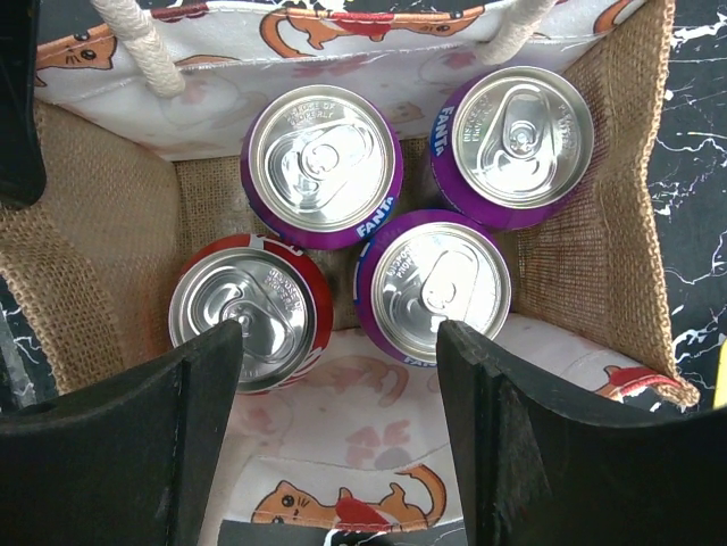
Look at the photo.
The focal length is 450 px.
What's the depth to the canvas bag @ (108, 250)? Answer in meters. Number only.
0.169
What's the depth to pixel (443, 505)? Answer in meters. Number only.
0.150
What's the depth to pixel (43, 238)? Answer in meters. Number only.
0.143
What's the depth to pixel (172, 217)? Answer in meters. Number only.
0.227
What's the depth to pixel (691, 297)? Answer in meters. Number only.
0.299
